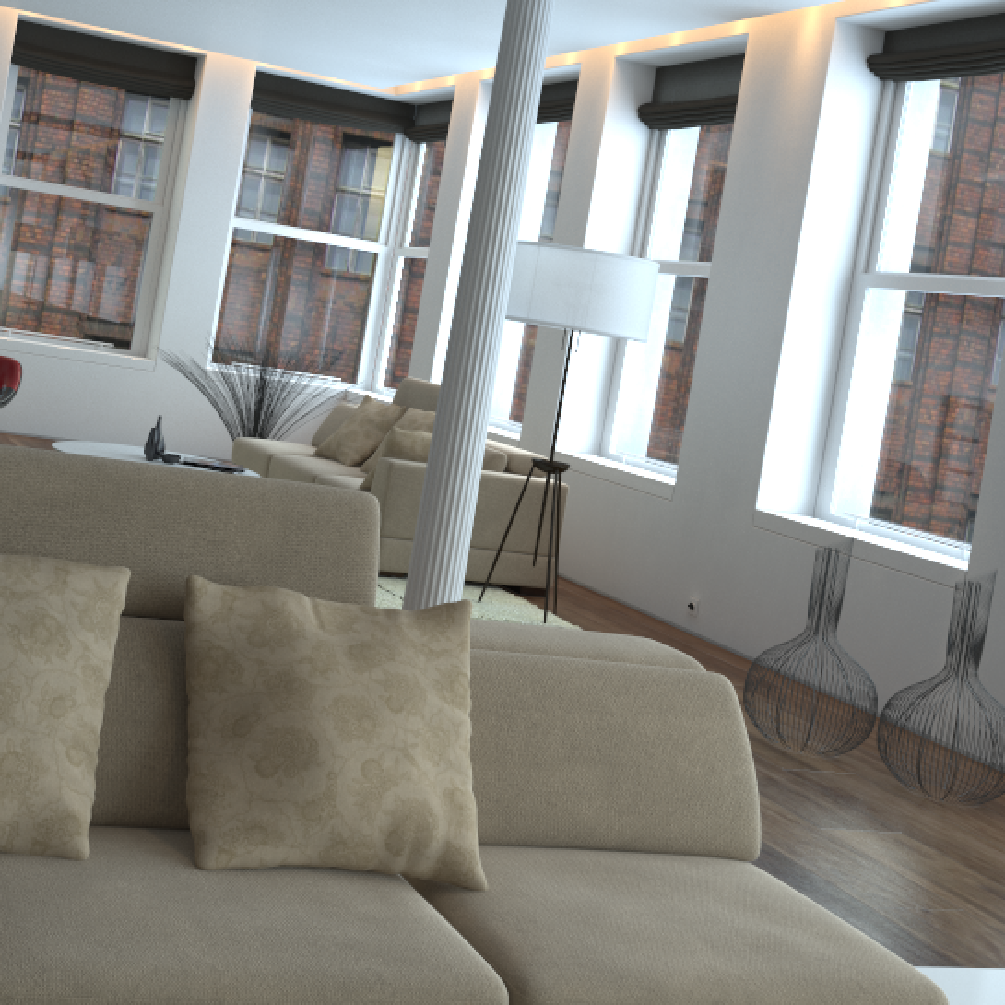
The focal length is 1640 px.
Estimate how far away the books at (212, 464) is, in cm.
805.3
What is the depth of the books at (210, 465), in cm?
802.9
